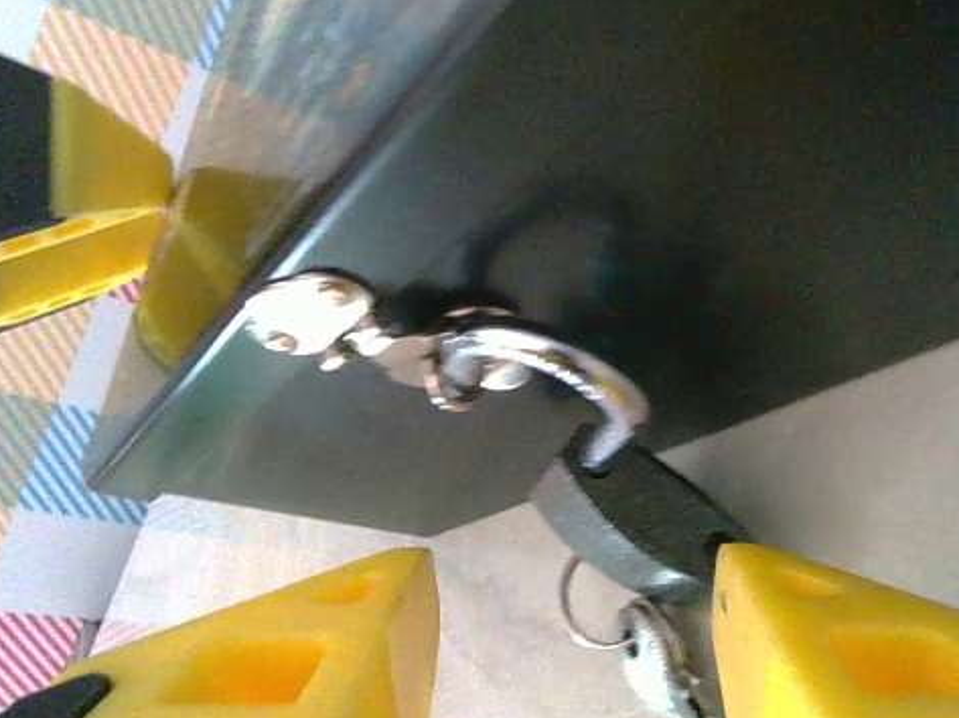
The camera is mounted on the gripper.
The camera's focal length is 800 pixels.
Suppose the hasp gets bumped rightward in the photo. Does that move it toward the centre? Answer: Yes
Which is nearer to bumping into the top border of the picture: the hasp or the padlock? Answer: The hasp
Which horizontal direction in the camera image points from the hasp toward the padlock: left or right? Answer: Right
